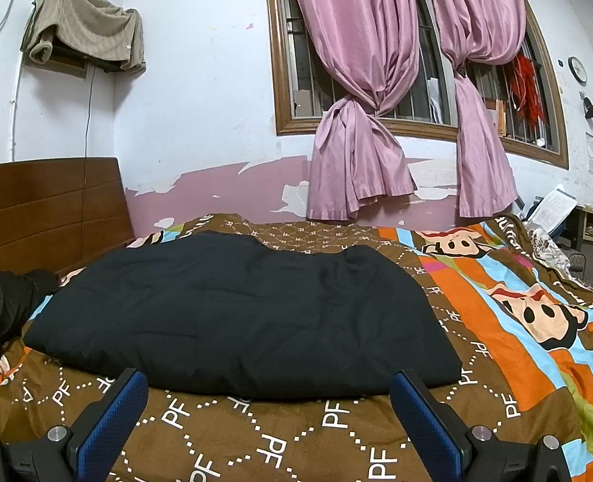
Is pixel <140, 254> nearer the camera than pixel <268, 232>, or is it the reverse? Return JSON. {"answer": "pixel <140, 254>"}
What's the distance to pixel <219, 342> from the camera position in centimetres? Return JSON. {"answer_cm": 24.9}
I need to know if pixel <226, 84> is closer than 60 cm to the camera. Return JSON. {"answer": false}
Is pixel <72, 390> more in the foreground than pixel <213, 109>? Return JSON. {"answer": true}
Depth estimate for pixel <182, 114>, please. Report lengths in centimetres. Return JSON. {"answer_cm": 132.0}
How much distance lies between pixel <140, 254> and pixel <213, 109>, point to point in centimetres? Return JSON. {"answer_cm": 116.9}
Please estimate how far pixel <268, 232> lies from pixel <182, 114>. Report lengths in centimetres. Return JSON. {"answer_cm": 81.5}
